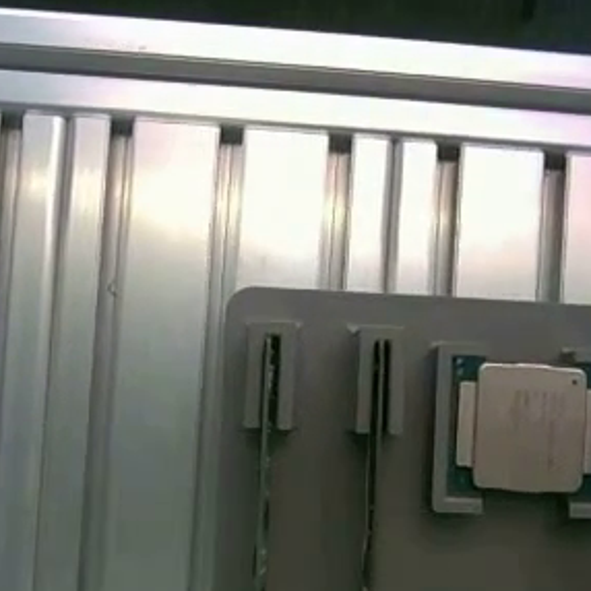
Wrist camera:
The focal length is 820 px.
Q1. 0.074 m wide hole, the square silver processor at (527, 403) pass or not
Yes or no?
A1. yes

